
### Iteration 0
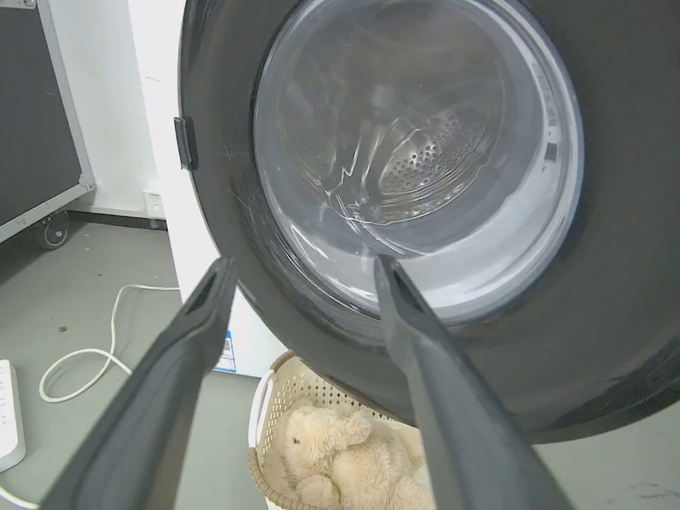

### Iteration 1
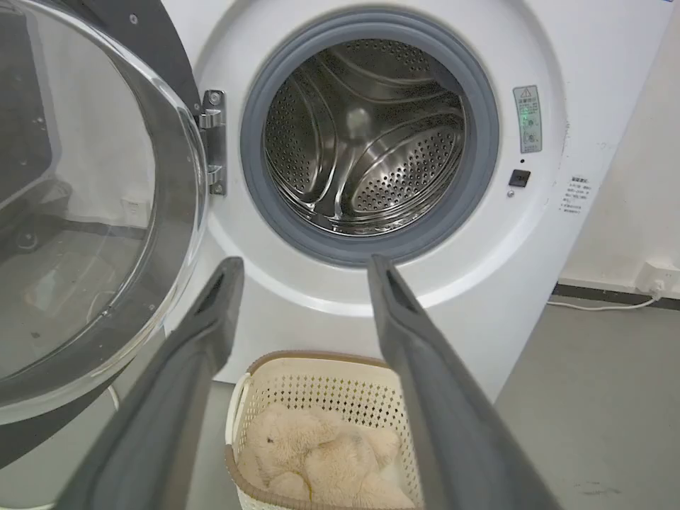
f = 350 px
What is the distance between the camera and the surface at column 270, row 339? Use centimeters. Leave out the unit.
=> 59.2
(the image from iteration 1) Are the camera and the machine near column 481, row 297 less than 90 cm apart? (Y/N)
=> Y.
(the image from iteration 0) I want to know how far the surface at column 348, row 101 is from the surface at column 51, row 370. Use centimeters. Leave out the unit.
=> 76.4
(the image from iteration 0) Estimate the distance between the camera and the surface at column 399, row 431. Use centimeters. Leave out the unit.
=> 52.7
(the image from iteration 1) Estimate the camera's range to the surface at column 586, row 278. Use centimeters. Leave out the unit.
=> 111.6
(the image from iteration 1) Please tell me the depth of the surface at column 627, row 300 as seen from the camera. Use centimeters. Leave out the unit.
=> 114.1
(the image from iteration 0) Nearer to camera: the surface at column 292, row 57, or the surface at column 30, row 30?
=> surface at column 292, row 57
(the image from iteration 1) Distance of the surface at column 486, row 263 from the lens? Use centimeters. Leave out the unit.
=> 51.6
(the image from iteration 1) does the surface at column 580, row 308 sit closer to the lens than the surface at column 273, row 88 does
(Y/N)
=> N.
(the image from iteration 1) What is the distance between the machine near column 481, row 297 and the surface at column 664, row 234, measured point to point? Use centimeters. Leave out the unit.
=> 93.0
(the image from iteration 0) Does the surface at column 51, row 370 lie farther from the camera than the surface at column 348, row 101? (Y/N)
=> Y.
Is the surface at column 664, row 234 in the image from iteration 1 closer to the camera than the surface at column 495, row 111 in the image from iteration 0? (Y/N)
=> N.
